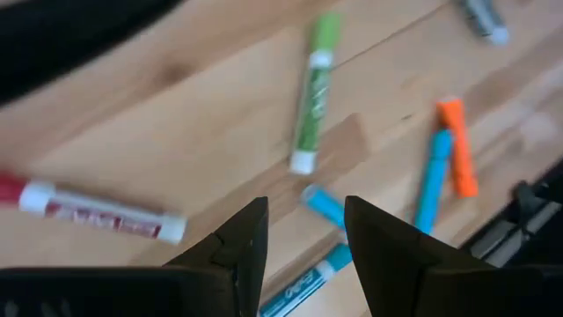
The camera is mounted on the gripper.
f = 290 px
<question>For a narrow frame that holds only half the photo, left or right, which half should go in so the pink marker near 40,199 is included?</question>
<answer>left</answer>
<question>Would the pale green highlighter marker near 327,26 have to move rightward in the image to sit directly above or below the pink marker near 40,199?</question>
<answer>no</answer>
